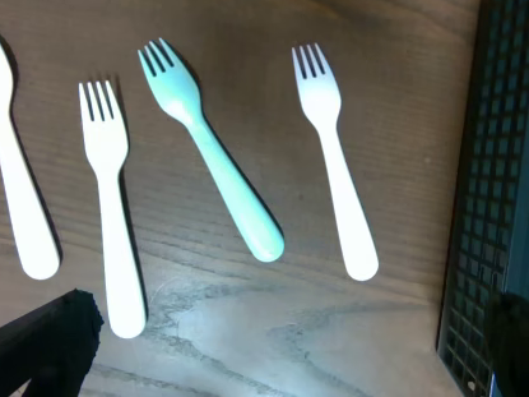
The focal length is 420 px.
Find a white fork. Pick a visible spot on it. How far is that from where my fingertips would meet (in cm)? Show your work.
Where the fingertips would meet: at (283, 315), depth ≈ 9.5 cm
White fork: at (103, 128), depth ≈ 25.9 cm
Ahead = object depth − fingertip depth = 25.9 − 9.5 = 16.4 cm
Right of the fingertips ≈ -11.4 cm
Down from the fingertips ≈ -5.9 cm
Distance = √(ahead² + right² + down²) = √(16.4² + (-11.4)² + (-5.9)²) = 20.8 cm
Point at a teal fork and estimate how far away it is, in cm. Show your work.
Location: (172, 83)
Edge pixels: (148, 46), (278, 255)
Size in pixels = √((278 − 148)² + (255 − 46)²) = 246 px
Physical size ≈ 15.8 cm
Distance from the camera = focal length × physical size ÷ size in pixels = 420 × 15.8 ÷ 246 = 27.0 cm
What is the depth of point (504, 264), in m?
0.21
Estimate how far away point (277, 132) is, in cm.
27.2
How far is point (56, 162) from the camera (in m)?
0.26
